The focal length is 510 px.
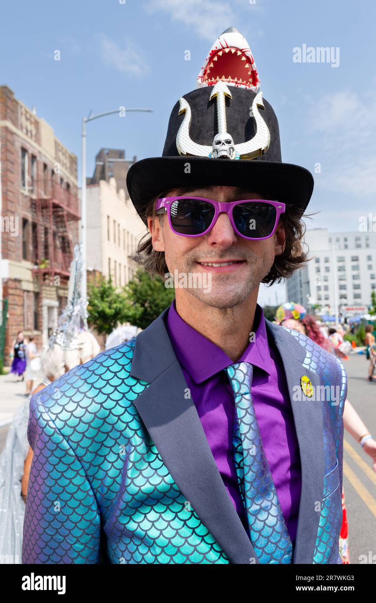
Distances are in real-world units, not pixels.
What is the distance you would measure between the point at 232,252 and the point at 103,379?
532 mm

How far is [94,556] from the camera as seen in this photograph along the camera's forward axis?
1.37 meters

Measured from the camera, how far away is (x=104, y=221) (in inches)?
1651

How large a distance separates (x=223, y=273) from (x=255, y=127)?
1.56ft

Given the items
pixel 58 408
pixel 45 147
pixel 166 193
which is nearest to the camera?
pixel 58 408

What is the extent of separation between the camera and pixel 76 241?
33156 mm

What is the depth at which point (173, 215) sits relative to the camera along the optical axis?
5.05 ft

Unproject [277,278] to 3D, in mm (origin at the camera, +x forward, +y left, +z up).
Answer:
(2293, -406, 103)

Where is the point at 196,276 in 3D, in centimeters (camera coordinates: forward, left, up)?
(151, -2, 7)

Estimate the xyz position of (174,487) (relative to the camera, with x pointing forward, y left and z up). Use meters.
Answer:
(1.33, 0.04, -0.49)

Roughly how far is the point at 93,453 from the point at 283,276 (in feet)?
4.17

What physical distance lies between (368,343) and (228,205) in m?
16.9

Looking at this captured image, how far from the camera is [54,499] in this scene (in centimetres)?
136

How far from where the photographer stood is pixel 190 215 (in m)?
1.51

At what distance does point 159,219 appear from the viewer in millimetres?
1749

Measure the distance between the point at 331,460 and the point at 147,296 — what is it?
28.4m

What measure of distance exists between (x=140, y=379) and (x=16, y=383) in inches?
744

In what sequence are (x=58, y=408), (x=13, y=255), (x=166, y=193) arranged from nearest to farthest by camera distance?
(x=58, y=408)
(x=166, y=193)
(x=13, y=255)

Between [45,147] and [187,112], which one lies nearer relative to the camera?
[187,112]

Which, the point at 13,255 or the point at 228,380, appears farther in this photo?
the point at 13,255

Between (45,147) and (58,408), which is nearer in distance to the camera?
(58,408)

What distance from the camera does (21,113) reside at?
82.8ft

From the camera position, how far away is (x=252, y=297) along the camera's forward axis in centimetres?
161
